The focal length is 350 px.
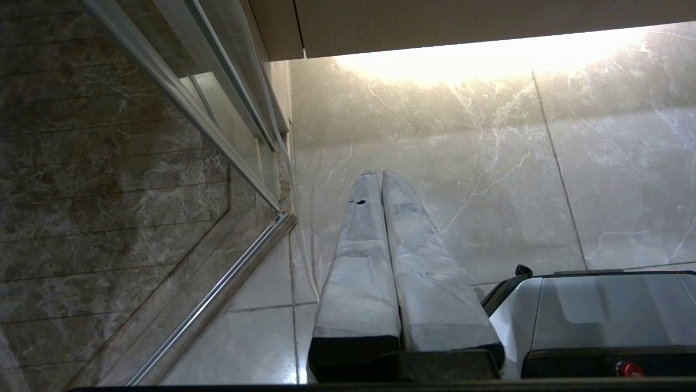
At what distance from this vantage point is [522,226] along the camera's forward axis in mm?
700

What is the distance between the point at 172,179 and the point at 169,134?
10.0 cm

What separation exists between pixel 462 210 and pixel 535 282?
27.8 cm

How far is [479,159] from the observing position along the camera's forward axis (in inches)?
29.04

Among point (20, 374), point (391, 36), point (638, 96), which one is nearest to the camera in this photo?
point (391, 36)

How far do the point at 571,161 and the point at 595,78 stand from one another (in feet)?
0.719

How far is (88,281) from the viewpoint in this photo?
2.037 feet

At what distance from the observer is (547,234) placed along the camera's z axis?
696mm

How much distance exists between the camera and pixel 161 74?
261 mm

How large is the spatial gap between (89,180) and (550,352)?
81.1cm

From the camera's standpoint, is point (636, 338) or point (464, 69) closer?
point (636, 338)

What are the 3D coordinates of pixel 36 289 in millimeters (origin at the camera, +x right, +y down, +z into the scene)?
(-541, 155, 623)

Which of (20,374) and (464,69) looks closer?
(20,374)

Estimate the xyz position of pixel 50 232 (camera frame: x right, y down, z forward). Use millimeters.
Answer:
(-540, 56, 648)

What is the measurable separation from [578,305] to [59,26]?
3.594 feet

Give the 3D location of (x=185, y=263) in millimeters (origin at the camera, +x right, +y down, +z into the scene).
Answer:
(-285, 110, 628)

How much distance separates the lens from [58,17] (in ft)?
2.552

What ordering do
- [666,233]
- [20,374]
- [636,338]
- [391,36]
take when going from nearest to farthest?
[636,338]
[391,36]
[20,374]
[666,233]

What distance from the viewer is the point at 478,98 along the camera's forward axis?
774 millimetres

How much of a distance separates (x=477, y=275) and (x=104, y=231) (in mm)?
698

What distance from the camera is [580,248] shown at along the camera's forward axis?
27.06 inches

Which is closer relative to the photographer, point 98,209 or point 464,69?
point 98,209

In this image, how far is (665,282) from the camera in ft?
1.455
